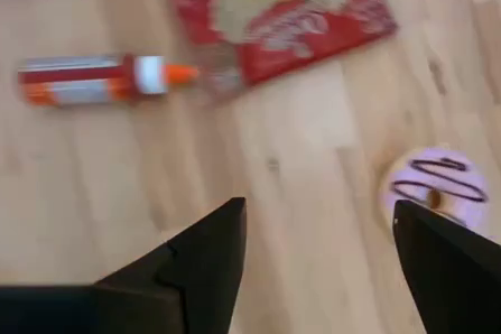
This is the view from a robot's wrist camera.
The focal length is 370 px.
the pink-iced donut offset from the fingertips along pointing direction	6.5 in
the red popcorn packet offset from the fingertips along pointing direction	8.3 in
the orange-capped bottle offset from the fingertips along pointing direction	6.2 in
